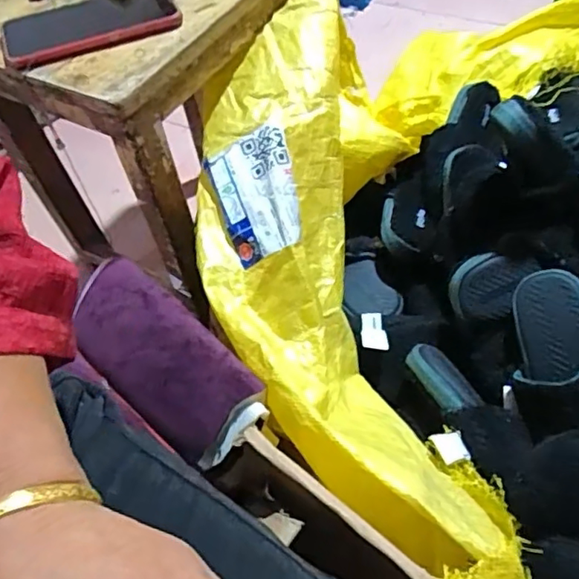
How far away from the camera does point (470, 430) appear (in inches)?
19.87

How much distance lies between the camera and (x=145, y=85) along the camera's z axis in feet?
1.711

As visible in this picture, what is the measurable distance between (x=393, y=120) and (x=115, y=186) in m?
0.646

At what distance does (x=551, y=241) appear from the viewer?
0.566 m

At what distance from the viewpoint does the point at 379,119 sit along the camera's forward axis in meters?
0.712

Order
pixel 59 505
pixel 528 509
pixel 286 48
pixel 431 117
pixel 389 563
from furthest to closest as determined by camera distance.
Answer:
pixel 431 117 → pixel 286 48 → pixel 528 509 → pixel 389 563 → pixel 59 505

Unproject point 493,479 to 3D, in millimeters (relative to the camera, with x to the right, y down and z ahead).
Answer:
(174, 161, 475)

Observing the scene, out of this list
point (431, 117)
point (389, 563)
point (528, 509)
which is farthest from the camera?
point (431, 117)

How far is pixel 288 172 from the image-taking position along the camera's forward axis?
1.899 ft

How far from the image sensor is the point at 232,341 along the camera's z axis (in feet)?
1.726

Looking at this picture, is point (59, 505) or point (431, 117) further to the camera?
point (431, 117)

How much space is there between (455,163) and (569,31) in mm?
398

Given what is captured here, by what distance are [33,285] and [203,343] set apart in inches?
9.60

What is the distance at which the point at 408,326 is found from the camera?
63.7 cm

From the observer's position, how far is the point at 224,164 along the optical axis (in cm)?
59.8

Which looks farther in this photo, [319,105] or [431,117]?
[431,117]

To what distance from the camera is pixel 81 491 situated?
0.791ft

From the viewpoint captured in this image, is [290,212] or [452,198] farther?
[452,198]

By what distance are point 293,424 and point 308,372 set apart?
0.227 feet

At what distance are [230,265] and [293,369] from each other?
12.3 centimetres

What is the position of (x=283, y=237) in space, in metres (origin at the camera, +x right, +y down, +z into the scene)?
(-0.005, -0.051, 0.559)

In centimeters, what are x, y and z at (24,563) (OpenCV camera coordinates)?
(-9.3, 9.6, 20.5)

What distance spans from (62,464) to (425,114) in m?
0.613
